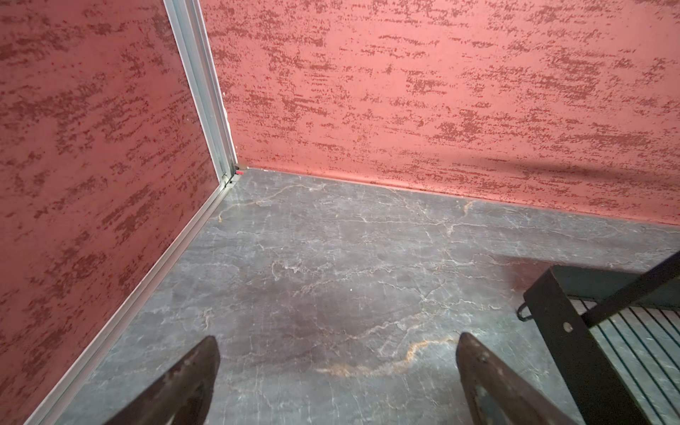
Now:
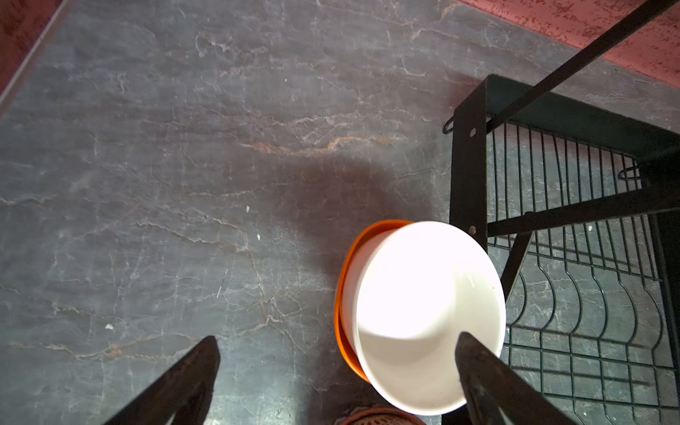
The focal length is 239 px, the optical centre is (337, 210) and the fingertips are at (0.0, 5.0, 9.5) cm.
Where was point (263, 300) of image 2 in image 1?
out of view
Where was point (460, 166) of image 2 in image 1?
[572, 368]
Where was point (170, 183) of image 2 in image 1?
out of view
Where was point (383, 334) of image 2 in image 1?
out of view
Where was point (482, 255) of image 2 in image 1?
out of view
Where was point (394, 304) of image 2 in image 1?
out of view
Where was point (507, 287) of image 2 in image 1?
out of view
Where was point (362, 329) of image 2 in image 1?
out of view
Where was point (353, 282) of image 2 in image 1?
out of view
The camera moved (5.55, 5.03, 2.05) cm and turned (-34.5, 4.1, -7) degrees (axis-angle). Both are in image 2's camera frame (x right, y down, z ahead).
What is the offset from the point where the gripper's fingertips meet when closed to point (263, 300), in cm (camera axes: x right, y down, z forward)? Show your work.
In image 1: out of view, so can't triangulate
Estimated depth ~ 22.5 cm
Right of the camera ~ -6.9 cm
Down from the camera ~ 7.9 cm
From the fingertips = (right, down, depth) - fingertips = (-6.9, 7.9, 22.5) - (0.0, 5.0, 9.5) = (-6.9, 2.9, 13.0) cm
If I closed now, would that point be between the fingertips? no
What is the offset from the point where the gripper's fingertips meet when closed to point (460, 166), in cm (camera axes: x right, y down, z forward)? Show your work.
In image 1: (572, 368)
Lens distortion: small, but non-square pixels can throw off triangulation
Estimated depth ~ 25.1 cm
Right of the camera ~ 12.9 cm
Down from the camera ~ -4.4 cm
From the fingertips = (right, down, depth) - fingertips = (12.9, -4.4, 25.1) - (0.0, 5.0, 9.5) = (12.9, -9.4, 15.6) cm
If I closed now, would that point be between the fingertips? no
